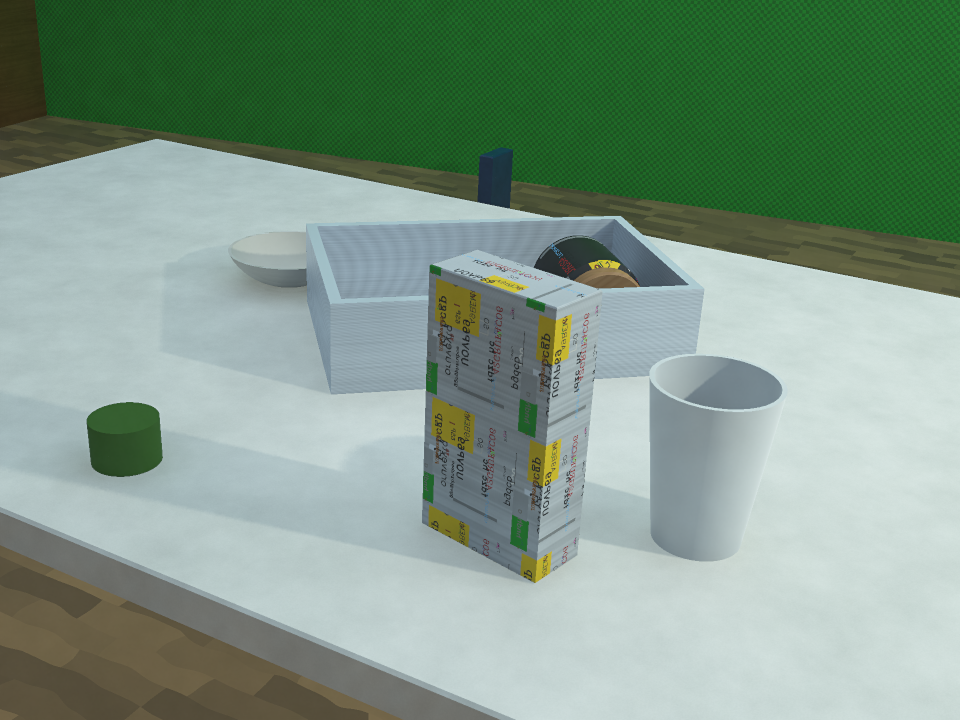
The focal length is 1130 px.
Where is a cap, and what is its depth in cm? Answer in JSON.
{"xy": [124, 439], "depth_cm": 73.4}
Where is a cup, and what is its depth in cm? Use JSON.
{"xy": [708, 450], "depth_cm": 64.5}
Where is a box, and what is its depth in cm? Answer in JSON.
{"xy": [508, 409], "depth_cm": 63.0}
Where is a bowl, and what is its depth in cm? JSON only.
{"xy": [273, 256], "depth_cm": 112.9}
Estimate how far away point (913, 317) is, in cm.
108.3
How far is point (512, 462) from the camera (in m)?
0.640
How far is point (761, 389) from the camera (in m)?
0.688
